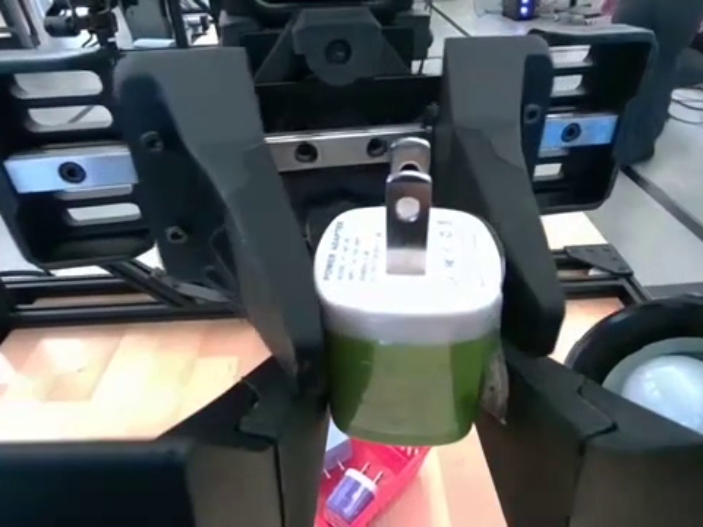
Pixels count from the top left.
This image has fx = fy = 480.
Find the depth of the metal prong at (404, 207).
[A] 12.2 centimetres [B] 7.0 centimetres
B
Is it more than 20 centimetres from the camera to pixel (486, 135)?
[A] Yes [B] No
B
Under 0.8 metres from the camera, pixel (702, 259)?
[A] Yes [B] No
B
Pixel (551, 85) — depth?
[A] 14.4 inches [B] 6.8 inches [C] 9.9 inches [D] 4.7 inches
D
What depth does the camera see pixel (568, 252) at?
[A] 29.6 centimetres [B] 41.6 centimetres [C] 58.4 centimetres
C
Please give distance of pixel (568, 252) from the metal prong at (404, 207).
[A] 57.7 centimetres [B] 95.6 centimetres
A
